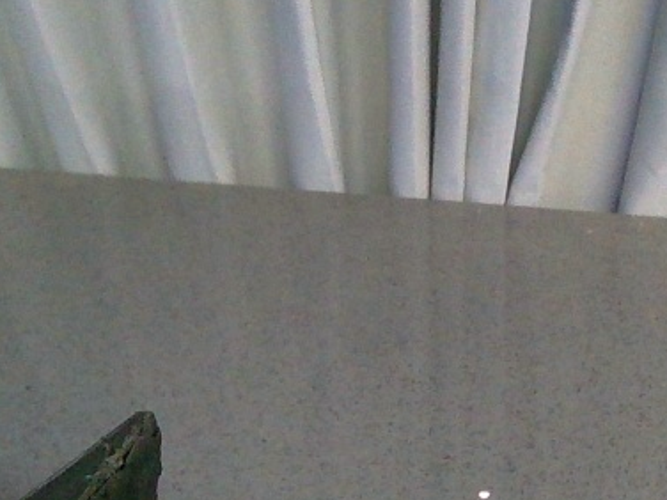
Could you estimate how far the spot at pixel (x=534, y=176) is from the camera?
621 mm.
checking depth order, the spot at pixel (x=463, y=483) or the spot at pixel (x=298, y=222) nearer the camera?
The spot at pixel (x=463, y=483).
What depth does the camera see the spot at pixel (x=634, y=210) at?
606 mm.
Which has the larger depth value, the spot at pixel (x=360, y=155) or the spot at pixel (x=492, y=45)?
The spot at pixel (x=360, y=155).
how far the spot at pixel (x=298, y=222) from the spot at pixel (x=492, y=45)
235 mm.
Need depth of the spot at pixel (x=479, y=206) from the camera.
657 mm.
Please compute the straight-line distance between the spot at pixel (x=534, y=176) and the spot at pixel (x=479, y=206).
61 mm.
